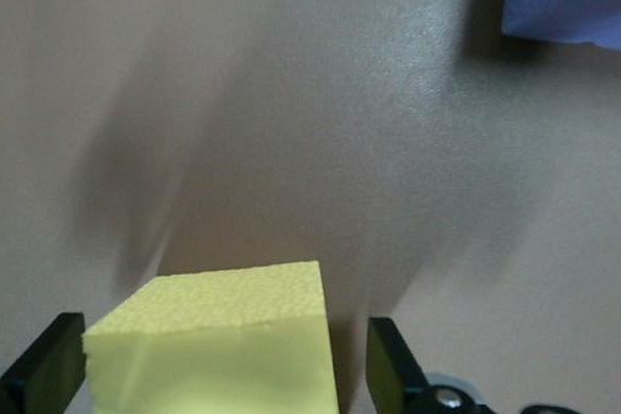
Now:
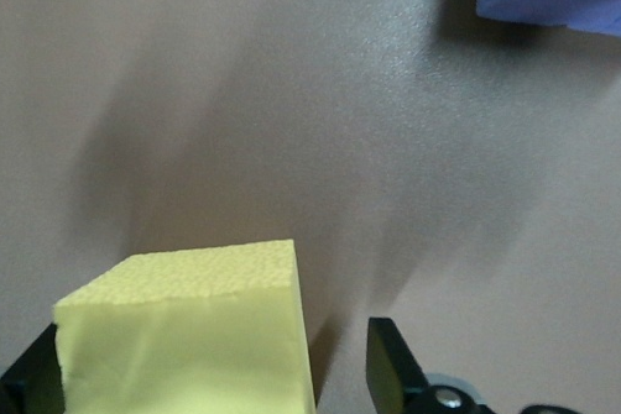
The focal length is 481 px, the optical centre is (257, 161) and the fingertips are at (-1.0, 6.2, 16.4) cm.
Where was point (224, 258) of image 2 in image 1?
[250, 282]
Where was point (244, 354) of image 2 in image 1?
[275, 380]
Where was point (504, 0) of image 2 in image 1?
[532, 19]
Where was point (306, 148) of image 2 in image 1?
[330, 169]
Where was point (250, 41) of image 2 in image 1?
[272, 61]
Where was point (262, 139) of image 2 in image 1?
[285, 159]
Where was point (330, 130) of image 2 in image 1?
[355, 150]
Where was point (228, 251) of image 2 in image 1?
[252, 273]
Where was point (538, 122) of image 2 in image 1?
[567, 142]
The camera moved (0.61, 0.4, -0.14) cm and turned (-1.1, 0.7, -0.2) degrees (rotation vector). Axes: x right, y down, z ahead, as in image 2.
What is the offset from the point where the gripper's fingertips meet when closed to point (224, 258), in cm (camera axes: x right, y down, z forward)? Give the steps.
In image 1: (250, 282)
Lens distortion: small
Corrected for the turn = (250, 282) rotated by (1.1, -0.7, 0.2) degrees = (244, 272)
Shift in x = 244 - 224 = 20 px
Pixels from centre = 244 - 257 = -13 px
Depth = (focal length * move right - pixels from centre * move ahead) / shift = (481 * 0.61 - (-13) * (-0.14)) / 20 = (293.41 - 1.82) / 20 = 291.59 / 20 = 14.6 cm
Right of the camera = (x - centre x) * depth / focal length = (224 - 257) * 14.6 / 481 = -1.0 cm
Down from the camera = (y - centre y) * depth / focal length = (258 - 161) * 14.6 / 481 = 2.9 cm
Offset = (right, down, depth) - fingertips = (-1.0, 2.9, 14.6) - (-1.0, 6.2, 16.4) = (0.0, -3.3, -1.8) cm
Between the fingers? no
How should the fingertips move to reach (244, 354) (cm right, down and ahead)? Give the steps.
In image 1: (275, 380)
Lens distortion: small
Corrected for the turn = (275, 380) rotated by (1.1, -0.7, 0.2) degrees = (268, 369)
Shift in x = 268 - 244 = 24 px
Pixels from centre = 268 - 257 = 11 px
Depth = (focal length * move right - pixels from centre * move ahead) / shift = (481 * 0.61 - 11 * (-0.14)) / 24 = (293.41 - (-1.54)) / 24 = 294.95 / 24 = 12.3 cm
Right of the camera = (x - centre x) * depth / focal length = (244 - 257) * 12.3 / 481 = -0.3 cm
Down from the camera = (y - centre y) * depth / focal length = (354 - 161) * 12.3 / 481 = 4.9 cm
Offset = (right, down, depth) - fingertips = (-0.3, 4.9, 12.3) - (-1.0, 6.2, 16.4) = (0.7, -1.3, -4.1) cm
Between the fingers? maybe
